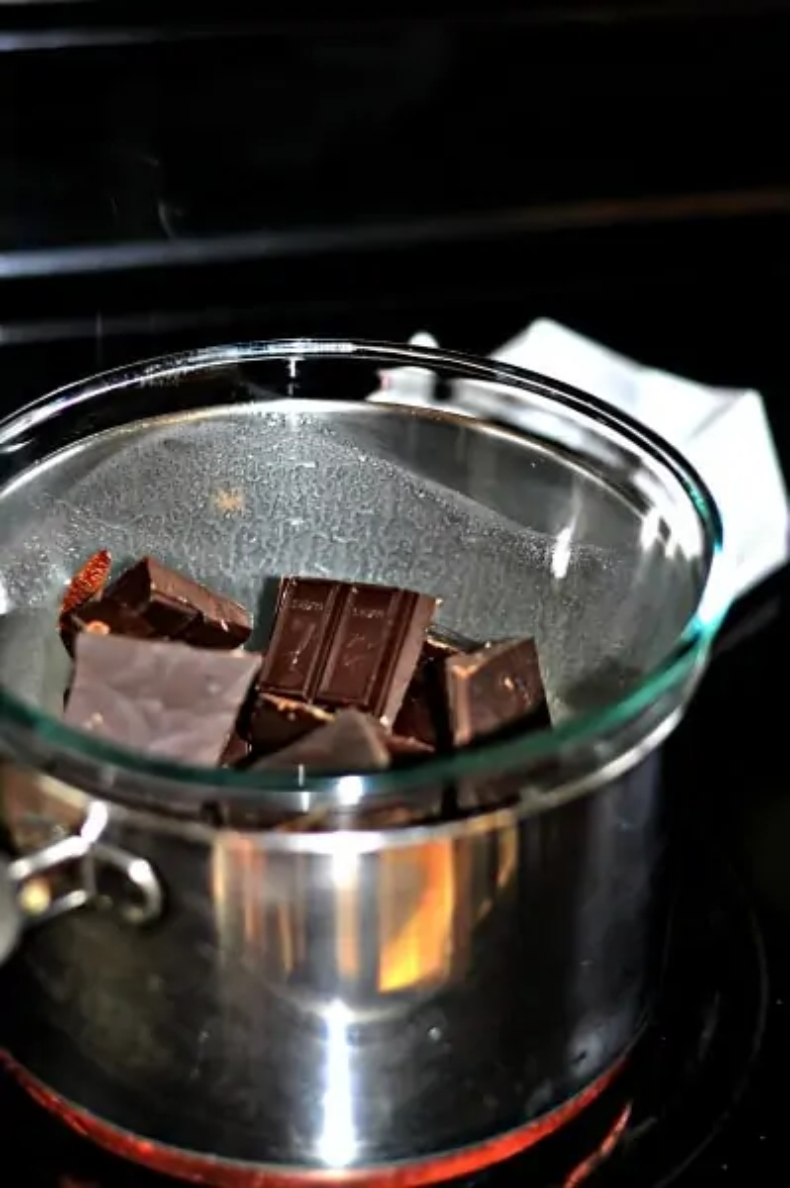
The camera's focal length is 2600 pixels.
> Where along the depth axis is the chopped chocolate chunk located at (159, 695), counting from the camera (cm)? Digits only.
66.4
